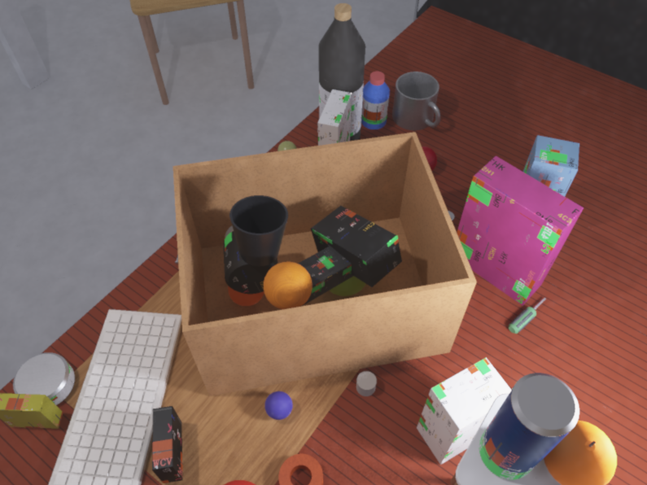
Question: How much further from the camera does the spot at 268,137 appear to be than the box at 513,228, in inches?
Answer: ~60.1 inches

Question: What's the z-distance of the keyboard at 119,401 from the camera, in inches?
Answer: ~36.4 inches

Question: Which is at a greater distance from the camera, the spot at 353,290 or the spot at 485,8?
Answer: the spot at 485,8

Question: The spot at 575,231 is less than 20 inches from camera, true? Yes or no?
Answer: no

